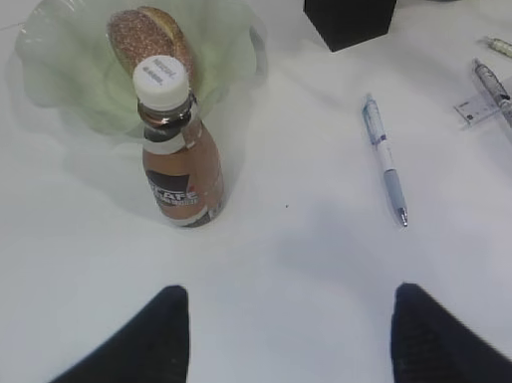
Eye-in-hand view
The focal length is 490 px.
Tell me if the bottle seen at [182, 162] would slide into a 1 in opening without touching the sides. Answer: no
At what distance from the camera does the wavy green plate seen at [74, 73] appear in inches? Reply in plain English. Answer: Close to 19.1 in.
